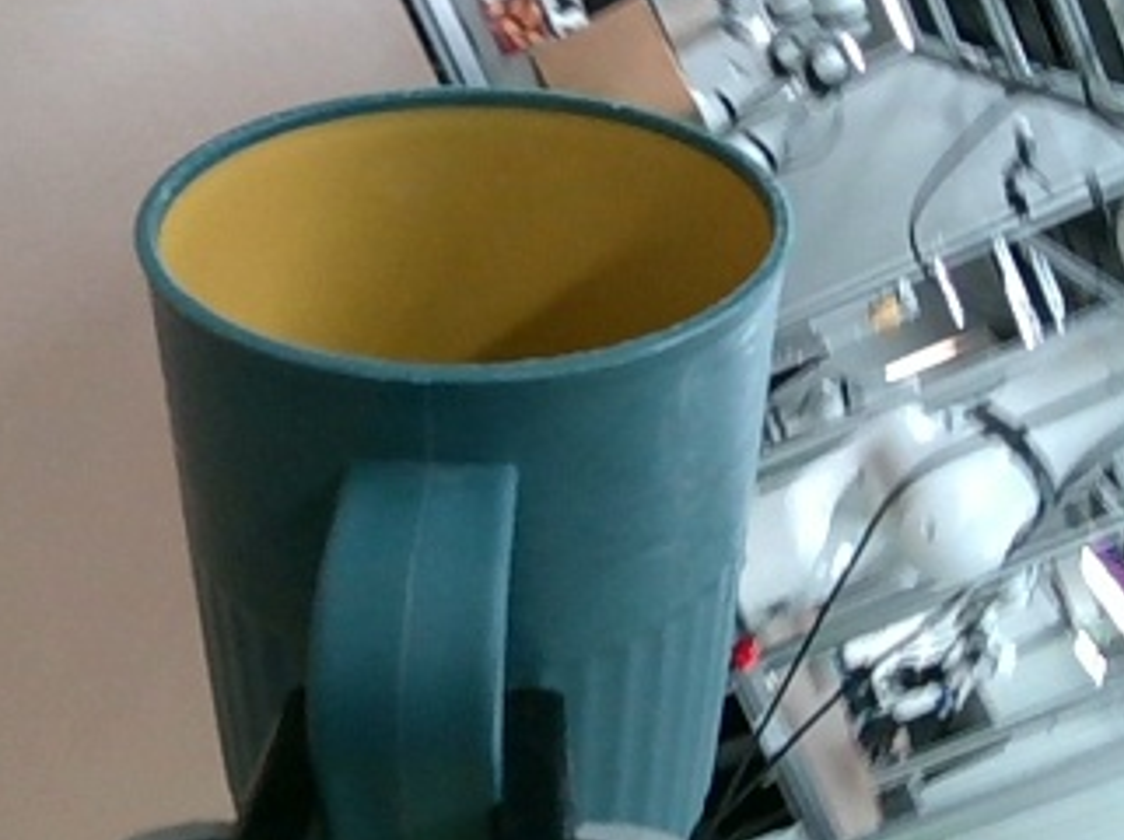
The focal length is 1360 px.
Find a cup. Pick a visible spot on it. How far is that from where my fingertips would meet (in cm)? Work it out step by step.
Where the fingertips would meet: at (419, 766), depth ~ 16.4 cm
Cup: at (467, 323), depth ~ 21.2 cm
Forward = object depth - fingertip depth = 21.2 - 16.4 = 4.8 cm
Right of the fingertips ~ 0.5 cm
Down from the fingertips ~ -5.1 cm
Total distance = sqrt(forward**2 + right**2 + down**2) = sqrt(4.8**2 + 0.5**2 + (-5.1)**2) = 7.0 cm
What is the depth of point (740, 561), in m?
0.173
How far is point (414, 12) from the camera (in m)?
2.143
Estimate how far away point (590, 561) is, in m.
0.148
